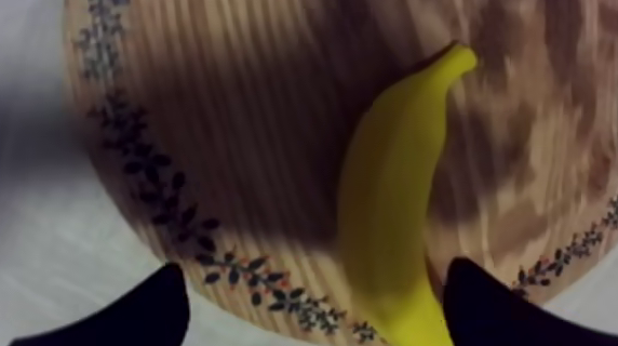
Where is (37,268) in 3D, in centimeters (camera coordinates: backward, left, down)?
(-18.0, 14.1, 4.9)

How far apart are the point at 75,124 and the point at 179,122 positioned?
0.048 m

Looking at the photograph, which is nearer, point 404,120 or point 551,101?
point 404,120

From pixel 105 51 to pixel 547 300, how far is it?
0.246m

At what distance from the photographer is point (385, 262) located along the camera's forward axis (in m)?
0.145

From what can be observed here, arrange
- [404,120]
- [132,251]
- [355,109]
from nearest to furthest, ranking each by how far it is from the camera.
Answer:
1. [404,120]
2. [355,109]
3. [132,251]

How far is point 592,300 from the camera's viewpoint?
22.5 cm

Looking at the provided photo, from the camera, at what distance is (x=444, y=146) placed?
168mm

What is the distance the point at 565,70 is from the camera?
15.6 centimetres

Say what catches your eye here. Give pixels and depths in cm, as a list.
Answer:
- board (229,104): 15.1 cm
- banana (390,223): 14.0 cm

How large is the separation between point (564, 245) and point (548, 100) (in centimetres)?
8.1

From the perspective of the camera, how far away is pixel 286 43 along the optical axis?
0.477ft

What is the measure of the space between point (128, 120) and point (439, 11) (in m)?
0.123

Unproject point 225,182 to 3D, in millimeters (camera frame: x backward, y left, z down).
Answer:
(-161, 33, 4)

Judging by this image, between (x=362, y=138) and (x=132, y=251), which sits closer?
(x=362, y=138)

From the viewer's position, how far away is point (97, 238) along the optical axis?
175mm

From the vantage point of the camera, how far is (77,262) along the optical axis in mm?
180

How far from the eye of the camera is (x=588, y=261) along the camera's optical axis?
193 millimetres
